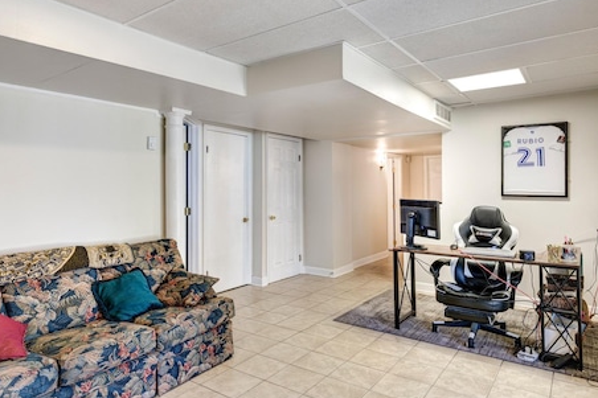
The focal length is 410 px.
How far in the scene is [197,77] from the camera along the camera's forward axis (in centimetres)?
293

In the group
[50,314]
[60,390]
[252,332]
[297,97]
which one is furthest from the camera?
[252,332]

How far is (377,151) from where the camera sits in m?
7.76

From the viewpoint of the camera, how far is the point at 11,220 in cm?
295

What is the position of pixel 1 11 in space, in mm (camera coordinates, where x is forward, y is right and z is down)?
(1894, -1487, -939)

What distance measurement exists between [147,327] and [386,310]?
2.87 meters

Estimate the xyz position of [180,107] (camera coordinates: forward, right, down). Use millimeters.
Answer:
(3881, -1158, -892)

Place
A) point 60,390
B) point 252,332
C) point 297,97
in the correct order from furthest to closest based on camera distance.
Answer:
point 252,332 → point 297,97 → point 60,390

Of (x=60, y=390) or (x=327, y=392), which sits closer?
(x=60, y=390)

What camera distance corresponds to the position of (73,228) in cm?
337

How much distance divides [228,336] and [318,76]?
2.16 meters

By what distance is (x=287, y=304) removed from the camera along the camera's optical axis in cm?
493

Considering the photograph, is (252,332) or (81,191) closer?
(81,191)

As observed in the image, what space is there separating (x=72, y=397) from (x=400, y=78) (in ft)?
11.4

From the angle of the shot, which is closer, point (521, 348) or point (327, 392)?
point (327, 392)

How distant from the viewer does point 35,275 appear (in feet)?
9.19

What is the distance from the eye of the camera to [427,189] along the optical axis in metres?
8.86

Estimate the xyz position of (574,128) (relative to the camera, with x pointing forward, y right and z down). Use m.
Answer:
(4.69, 2.99, -0.78)

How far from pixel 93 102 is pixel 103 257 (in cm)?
136

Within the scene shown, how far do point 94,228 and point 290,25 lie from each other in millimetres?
2427

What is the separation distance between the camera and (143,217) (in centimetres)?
395

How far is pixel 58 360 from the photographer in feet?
7.45

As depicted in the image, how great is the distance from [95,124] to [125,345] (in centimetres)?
196
